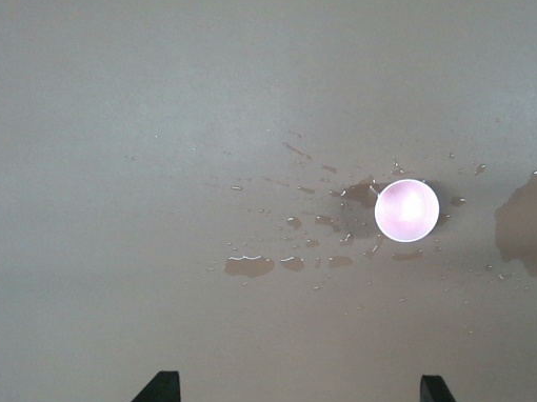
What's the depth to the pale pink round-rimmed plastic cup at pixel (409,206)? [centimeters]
That's 52.8 centimeters.
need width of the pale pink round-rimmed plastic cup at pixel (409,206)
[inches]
3.0 inches
